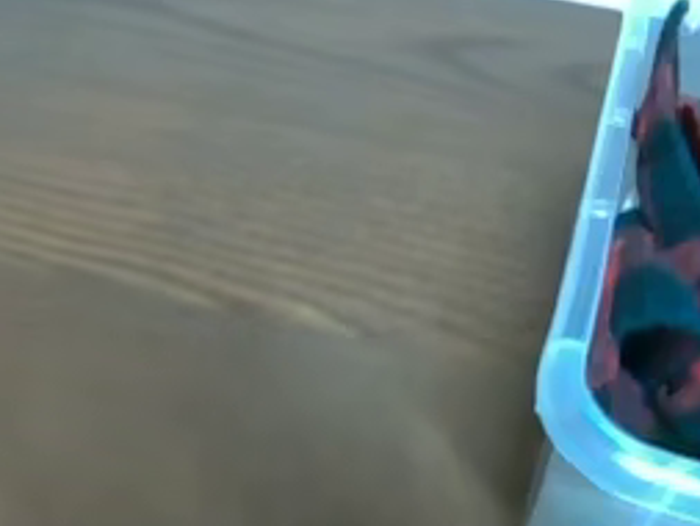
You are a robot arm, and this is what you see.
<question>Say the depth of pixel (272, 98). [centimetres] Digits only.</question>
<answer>51.5</answer>
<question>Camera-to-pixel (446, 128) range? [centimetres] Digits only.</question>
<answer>50.7</answer>
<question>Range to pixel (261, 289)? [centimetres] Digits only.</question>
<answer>40.4</answer>
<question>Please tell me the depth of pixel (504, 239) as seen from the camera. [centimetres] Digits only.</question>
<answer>44.4</answer>
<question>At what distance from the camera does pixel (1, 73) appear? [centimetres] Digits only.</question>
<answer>50.8</answer>
